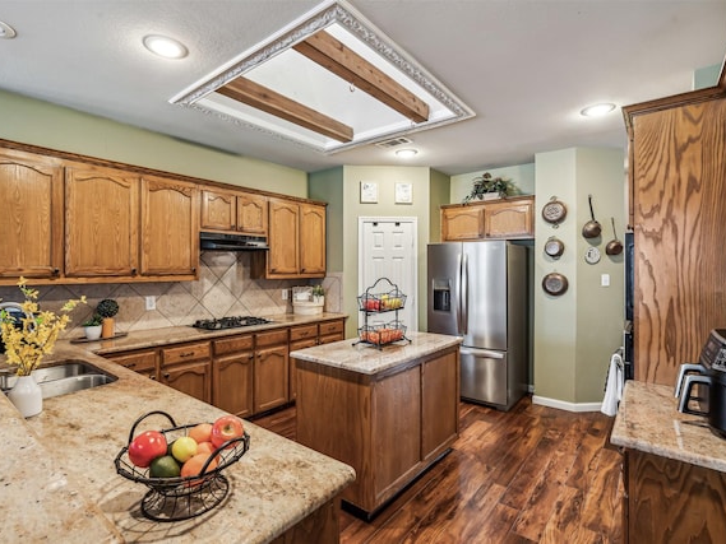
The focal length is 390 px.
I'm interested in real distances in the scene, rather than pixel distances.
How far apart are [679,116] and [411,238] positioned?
2.91 metres

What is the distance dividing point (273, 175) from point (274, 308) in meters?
1.53

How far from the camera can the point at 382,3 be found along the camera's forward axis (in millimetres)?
1760

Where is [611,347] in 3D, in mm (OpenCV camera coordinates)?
(2471, 749, 3906)

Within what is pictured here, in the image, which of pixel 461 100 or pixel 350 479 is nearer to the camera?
pixel 350 479

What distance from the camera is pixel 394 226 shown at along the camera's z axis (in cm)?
454

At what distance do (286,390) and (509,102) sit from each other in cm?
317

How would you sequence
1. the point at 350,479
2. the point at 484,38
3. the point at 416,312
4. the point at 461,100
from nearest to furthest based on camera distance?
the point at 350,479 → the point at 484,38 → the point at 461,100 → the point at 416,312

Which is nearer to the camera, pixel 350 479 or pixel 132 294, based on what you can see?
pixel 350 479

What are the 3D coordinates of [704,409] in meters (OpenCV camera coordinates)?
(1.31, 0.53, 1.52)

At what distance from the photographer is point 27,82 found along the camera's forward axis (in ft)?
7.89

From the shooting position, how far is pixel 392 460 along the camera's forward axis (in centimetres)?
228

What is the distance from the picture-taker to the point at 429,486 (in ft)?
8.11

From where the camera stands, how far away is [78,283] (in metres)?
2.66

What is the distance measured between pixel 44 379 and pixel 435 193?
4081mm

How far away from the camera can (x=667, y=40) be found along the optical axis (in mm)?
2064

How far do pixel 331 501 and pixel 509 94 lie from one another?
2.73 meters

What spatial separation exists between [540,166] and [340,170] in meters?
2.15

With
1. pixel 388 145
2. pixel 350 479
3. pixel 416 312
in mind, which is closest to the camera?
pixel 350 479

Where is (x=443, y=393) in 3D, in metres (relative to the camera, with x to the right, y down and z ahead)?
(0.57, 0.87, 2.78)

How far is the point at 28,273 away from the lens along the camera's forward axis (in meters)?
2.42

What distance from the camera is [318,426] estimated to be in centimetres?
236
